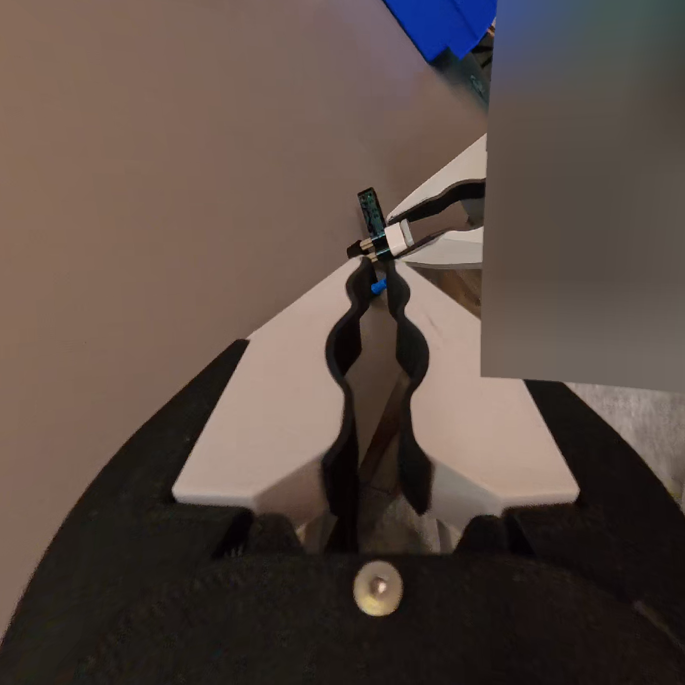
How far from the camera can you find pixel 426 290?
11.2 cm

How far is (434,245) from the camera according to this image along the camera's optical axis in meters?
0.185

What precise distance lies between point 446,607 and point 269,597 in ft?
0.069

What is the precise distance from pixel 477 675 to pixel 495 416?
0.040m

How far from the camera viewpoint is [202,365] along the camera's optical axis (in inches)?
5.70

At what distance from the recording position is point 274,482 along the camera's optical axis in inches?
2.74

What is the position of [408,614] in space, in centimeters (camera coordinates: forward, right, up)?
(5.1, 0.8, -3.1)

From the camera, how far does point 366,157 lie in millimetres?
255

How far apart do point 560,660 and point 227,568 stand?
40mm

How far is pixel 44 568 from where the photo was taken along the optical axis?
0.063 m

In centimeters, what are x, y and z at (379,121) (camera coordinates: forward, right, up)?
(28.3, 2.8, 16.1)

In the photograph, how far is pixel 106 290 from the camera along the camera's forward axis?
0.438 ft

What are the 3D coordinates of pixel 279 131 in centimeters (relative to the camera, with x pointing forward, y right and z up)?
(20.9, -3.1, 11.1)

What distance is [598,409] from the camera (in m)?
0.237

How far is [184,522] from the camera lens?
0.218 feet
